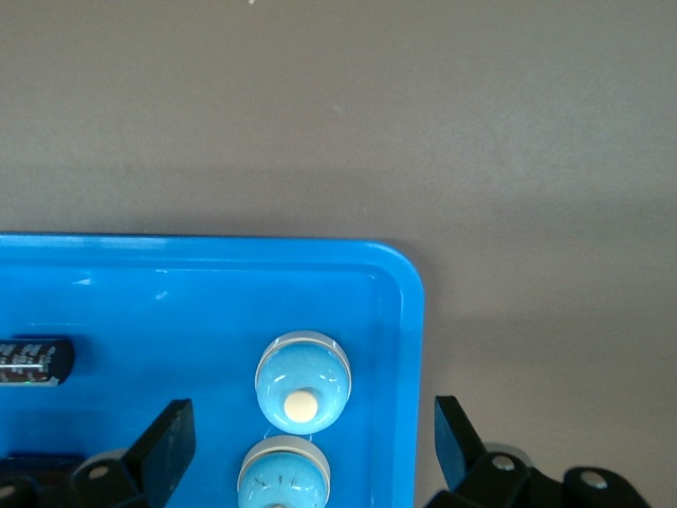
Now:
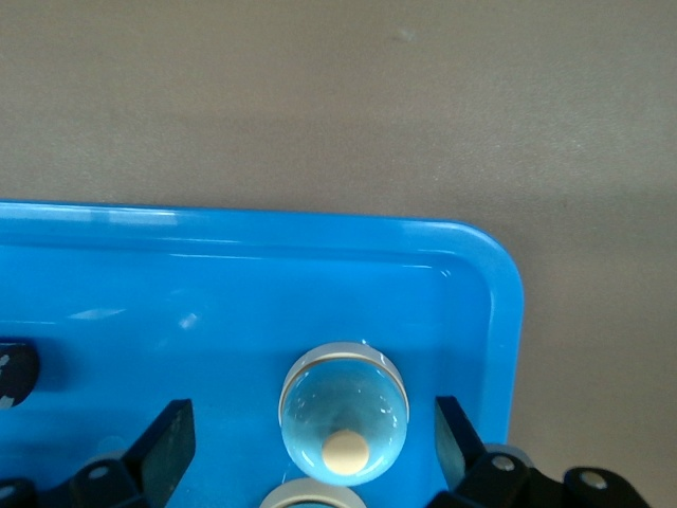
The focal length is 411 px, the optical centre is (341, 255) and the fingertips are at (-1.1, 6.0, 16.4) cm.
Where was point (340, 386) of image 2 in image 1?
[297, 361]
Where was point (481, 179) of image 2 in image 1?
[398, 209]
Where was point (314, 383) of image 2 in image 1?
[279, 361]
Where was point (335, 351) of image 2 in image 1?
[294, 337]
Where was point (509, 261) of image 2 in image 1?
[412, 269]
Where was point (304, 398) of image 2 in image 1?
[271, 372]
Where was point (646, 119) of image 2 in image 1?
[513, 163]
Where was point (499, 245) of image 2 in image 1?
[406, 258]
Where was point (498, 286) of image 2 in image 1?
[405, 286]
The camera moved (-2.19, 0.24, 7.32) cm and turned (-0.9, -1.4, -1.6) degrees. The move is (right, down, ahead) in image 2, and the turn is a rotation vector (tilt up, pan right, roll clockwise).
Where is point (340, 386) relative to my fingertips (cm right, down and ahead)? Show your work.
In image 1: (297, 361)
Lens distortion: small
Corrected for the turn = (297, 361) rotated by (0.9, 1.4, 1.6) degrees = (304, 353)
Disparity in x = 304 - 340 = -36 px
Pixels from centre = 304 - 341 = -37 px
Depth = (focal length * move right - pixels from centre * move ahead) / disparity = (411 * (-2.19) - (-37) * 7.32) / (-36) = (-900.09 - (-270.84)) / (-36) = -629.25 / (-36) = 17.5 cm
Right of the camera = (x - centre x) * depth / focal length = (340 - 341) * 17.5 / 411 = 0.0 cm
Down from the camera = (y - centre y) * depth / focal length = (386 - 255) * 17.5 / 411 = 5.6 cm
From the fingertips = (right, down, depth) - fingertips = (0.0, 5.6, 17.5) - (-1.1, 6.0, 16.4) = (1.1, -0.4, 1.1) cm
Is that point where the fingertips would close? maybe
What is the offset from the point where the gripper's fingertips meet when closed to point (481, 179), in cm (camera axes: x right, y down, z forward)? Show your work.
In image 1: (398, 209)
Lens distortion: small
Corrected for the turn = (398, 209) rotated by (0.9, 1.4, 1.6) degrees = (410, 204)
Disparity in x = 410 - 481 = -71 px
Pixels from centre = 410 - 341 = 69 px
Depth = (focal length * move right - pixels from centre * move ahead) / disparity = (411 * (-2.19) - 69 * 7.32) / (-71) = (-900.09 - 505.08) / (-71) = -1405.17 / (-71) = 19.8 cm
Right of the camera = (x - centre x) * depth / focal length = (481 - 341) * 19.8 / 411 = 6.7 cm
Down from the camera = (y - centre y) * depth / focal length = (179 - 255) * 19.8 / 411 = -3.7 cm
From the fingertips = (right, down, depth) - fingertips = (6.7, -3.7, 19.8) - (-1.1, 6.0, 16.4) = (7.8, -9.7, 3.4) cm
Is that point where the fingertips would close? no
